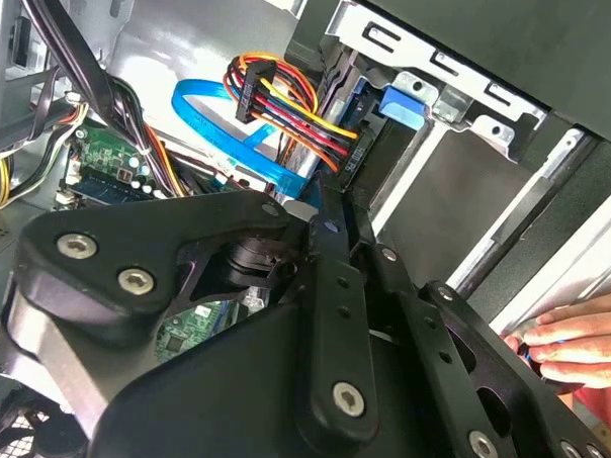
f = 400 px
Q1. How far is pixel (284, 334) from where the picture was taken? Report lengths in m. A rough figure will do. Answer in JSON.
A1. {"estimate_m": 0.08}

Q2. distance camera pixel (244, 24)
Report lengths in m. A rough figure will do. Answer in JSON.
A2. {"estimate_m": 0.28}

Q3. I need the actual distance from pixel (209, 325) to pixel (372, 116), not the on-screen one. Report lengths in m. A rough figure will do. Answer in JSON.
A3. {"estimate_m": 0.30}

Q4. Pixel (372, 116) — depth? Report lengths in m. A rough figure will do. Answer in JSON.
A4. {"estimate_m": 0.15}

